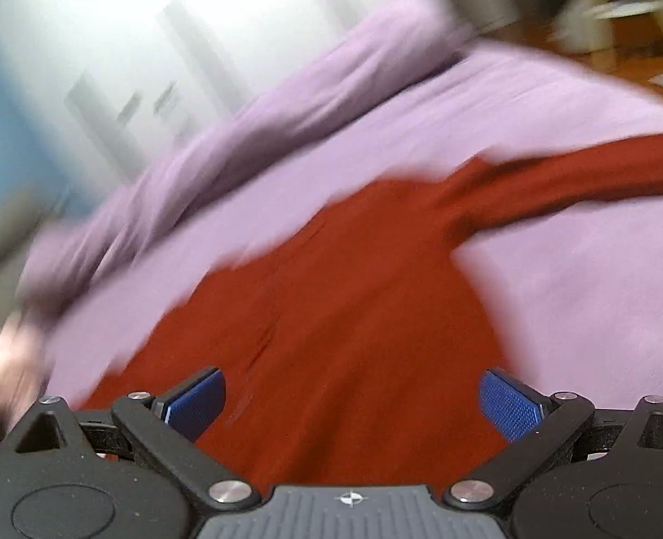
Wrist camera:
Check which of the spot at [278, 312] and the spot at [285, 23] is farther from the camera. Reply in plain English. It would be the spot at [285, 23].
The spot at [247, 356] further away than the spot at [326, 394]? Yes.
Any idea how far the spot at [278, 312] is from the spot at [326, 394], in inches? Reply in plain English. That's roughly 6.6 inches.
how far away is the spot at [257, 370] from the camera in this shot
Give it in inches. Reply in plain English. I'd say 15.6 inches.
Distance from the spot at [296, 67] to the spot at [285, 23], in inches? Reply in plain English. Roughly 10.7 inches.
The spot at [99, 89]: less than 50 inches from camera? No.
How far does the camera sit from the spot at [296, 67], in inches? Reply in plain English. Close to 83.5 inches.
